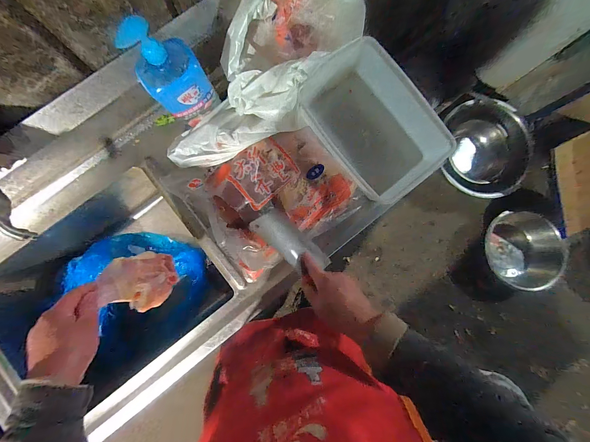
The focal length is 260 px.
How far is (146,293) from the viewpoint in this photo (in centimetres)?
48.7

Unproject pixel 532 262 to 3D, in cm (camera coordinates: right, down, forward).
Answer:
(148.7, 25.9, 163.3)

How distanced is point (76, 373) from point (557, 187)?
6.564ft

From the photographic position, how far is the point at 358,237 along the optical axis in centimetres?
149.0

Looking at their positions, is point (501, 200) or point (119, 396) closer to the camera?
point (119, 396)

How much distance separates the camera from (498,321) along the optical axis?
1437 mm

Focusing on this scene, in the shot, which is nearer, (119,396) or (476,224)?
(119,396)

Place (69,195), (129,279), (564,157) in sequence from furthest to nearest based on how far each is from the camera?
(564,157) > (69,195) > (129,279)

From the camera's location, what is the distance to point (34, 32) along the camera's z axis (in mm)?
465

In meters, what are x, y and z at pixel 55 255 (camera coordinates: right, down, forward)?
(-0.702, 0.101, 0.765)

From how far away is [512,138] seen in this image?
1415 mm

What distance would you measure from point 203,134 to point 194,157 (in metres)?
0.055

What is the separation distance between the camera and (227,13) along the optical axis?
23.40 inches

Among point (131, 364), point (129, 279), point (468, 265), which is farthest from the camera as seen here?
point (468, 265)

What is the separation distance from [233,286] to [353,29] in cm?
65.3

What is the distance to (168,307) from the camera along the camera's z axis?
873mm

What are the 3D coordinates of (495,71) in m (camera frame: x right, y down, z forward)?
(1.065, -0.794, 1.387)

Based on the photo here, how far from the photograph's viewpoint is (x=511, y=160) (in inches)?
56.75

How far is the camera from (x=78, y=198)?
2.176 feet

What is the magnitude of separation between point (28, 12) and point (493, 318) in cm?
207.8

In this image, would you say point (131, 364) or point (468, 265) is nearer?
point (131, 364)

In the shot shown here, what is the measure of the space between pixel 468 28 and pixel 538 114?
60.4cm

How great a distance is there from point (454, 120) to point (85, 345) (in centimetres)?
173.3
